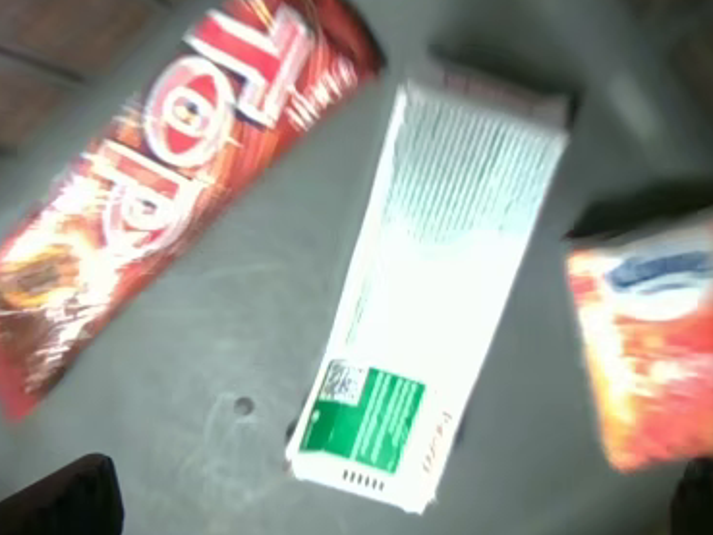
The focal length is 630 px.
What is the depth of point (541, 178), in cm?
19.6
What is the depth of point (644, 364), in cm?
18.7
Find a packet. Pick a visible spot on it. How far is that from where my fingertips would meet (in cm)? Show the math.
Where the fingertips would meet: at (387, 491), depth ≈ 9.5 cm
Packet: at (279, 55), depth ≈ 18.5 cm
Forward = object depth - fingertip depth = 18.5 - 9.5 = 9.0 cm
Right of the fingertips ≈ -3.3 cm
Down from the fingertips ≈ -9.7 cm
Distance = sqrt(forward^2 + right^2 + down^2) = sqrt(9.0^2 + (-3.3)^2 + (-9.7)^2) = 13.6 cm
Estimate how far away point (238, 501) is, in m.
0.230
